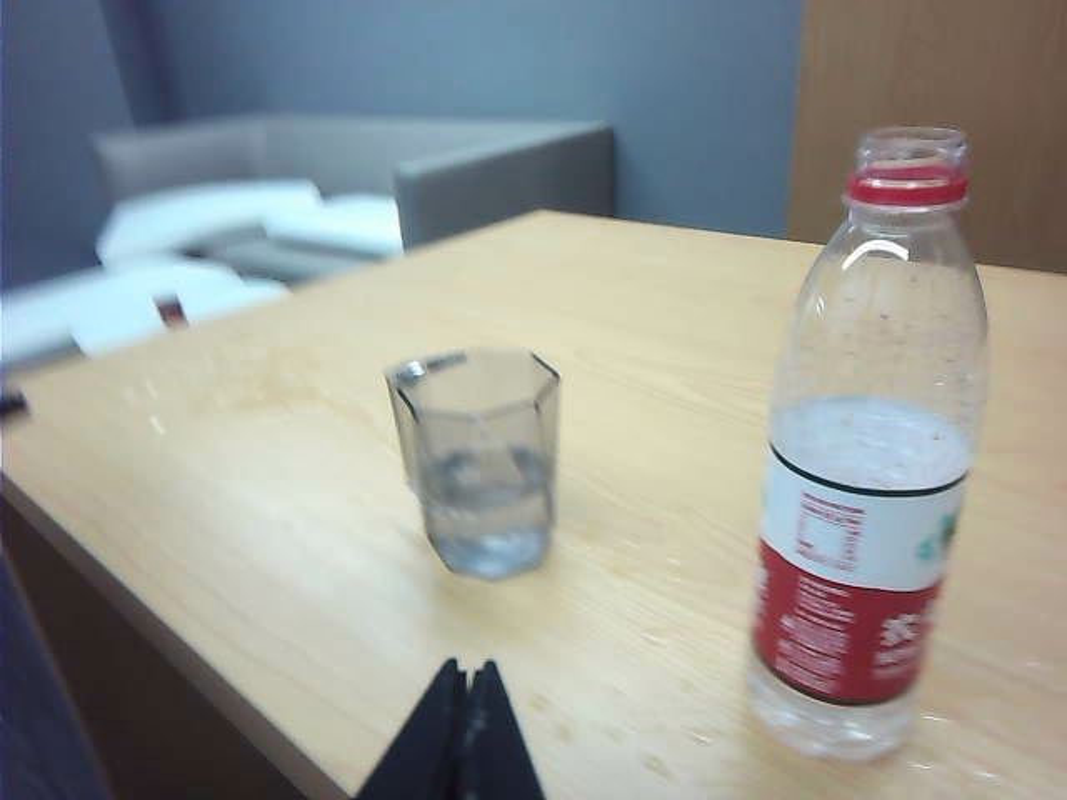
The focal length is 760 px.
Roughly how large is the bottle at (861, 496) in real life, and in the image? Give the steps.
Real size ≈ 22.3 cm
Endpoints: (819, 753), (923, 129)
Size in pixels = √((923 - 819)² + (753 - 129)²) = 633 px
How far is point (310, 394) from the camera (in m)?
0.607
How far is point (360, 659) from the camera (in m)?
0.346
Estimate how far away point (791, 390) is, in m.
0.244
